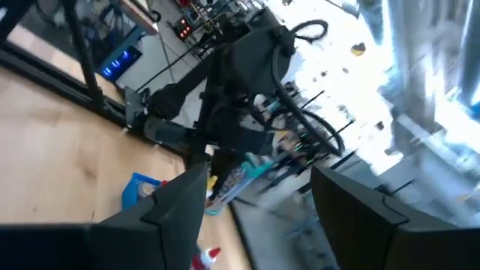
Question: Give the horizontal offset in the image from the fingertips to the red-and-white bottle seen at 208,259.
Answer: Left 6.7 centimetres.

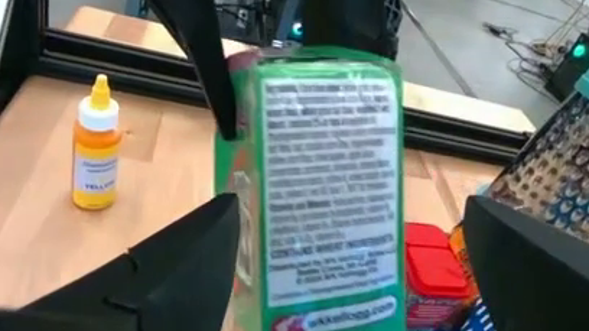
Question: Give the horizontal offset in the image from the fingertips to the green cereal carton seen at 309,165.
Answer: Left 1.1 centimetres.

